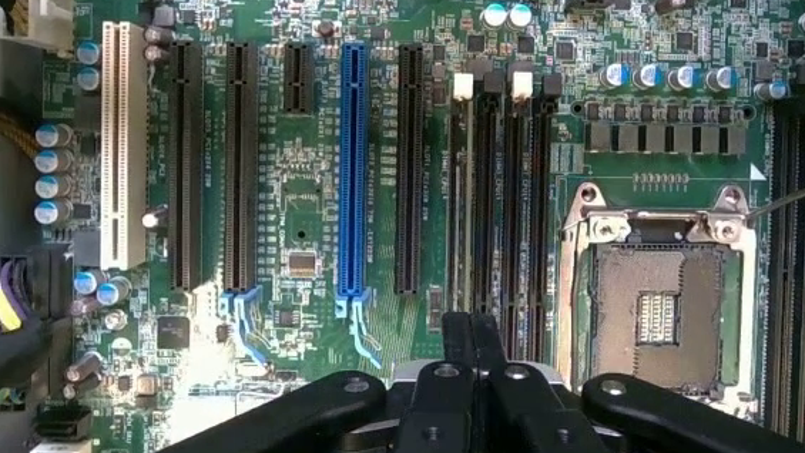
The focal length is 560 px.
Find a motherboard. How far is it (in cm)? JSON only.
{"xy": [346, 138], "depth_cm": 20.3}
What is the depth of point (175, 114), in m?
0.202
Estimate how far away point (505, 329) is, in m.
0.209
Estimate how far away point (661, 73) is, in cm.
21.2
